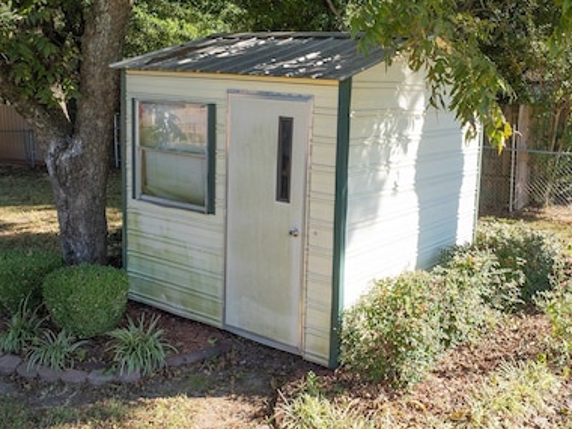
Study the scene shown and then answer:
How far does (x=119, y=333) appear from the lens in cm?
513

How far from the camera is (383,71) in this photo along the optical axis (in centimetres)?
495

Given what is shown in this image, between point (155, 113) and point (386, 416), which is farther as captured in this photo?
point (155, 113)

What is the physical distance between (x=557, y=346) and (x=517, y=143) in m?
6.89

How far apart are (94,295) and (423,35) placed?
3.06m

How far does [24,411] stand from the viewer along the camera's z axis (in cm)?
448

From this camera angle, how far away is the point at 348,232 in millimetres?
4785

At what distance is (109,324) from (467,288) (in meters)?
2.80

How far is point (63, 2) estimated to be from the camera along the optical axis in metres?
6.07

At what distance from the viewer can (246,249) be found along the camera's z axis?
209 inches

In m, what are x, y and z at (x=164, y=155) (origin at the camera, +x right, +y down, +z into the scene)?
(-1.04, -0.51, 5.86)

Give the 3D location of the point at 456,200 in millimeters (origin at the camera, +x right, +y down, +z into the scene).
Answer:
(1637, -130, 6346)

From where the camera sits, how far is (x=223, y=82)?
5257 millimetres

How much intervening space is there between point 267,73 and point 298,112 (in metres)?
0.39

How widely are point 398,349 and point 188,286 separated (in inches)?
83.0

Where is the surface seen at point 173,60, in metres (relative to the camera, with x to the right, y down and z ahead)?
(-0.96, -1.33, 5.82)

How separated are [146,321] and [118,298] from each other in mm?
572

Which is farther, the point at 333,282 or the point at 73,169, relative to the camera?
the point at 73,169

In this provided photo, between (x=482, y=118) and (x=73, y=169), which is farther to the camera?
(x=73, y=169)

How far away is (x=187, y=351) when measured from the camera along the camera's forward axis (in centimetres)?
527

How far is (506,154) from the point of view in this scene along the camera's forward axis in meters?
11.0
